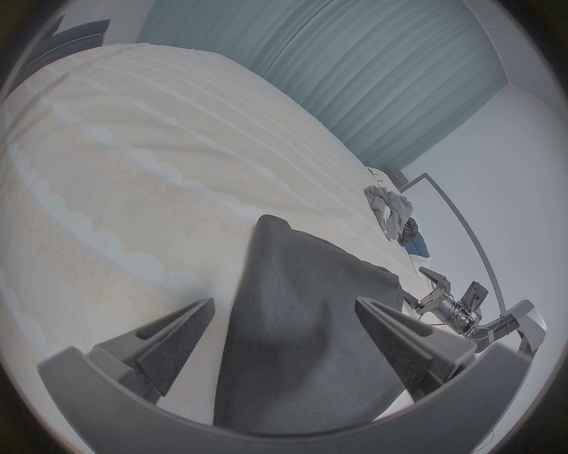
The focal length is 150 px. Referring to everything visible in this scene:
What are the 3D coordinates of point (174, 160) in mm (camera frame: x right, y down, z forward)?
(-101, -63, 118)

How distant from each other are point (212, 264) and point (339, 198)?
292 millimetres

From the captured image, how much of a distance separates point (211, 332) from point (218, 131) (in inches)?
8.92

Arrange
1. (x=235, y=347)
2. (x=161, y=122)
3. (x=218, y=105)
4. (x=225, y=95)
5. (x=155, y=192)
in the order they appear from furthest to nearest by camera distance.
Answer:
(x=225, y=95), (x=218, y=105), (x=161, y=122), (x=155, y=192), (x=235, y=347)

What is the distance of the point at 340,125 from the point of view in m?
1.22

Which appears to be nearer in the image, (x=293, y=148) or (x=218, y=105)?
(x=218, y=105)

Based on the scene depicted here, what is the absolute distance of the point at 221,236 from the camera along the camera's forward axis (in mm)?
114

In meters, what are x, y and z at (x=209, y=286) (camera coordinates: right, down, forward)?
(-0.048, 0.038, 0.091)

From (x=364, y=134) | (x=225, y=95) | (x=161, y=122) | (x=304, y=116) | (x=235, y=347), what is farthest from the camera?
(x=364, y=134)

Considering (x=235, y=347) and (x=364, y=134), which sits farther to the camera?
(x=364, y=134)

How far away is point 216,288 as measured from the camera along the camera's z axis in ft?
0.31

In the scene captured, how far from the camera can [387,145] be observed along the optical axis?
1289 millimetres

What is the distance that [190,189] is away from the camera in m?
0.12

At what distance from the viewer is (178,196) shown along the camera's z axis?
0.352ft

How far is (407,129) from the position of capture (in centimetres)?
109.1

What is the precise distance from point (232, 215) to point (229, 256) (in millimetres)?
37

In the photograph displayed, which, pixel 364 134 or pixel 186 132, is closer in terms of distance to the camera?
pixel 186 132

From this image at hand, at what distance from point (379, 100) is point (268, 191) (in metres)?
1.60

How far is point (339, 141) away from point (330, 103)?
449mm

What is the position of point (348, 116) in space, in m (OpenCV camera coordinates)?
(0.592, -1.017, 1.149)

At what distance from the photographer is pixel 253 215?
5.68 inches

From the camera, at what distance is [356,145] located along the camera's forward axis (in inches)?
53.51

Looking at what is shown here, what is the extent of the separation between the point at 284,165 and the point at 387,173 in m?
1.80
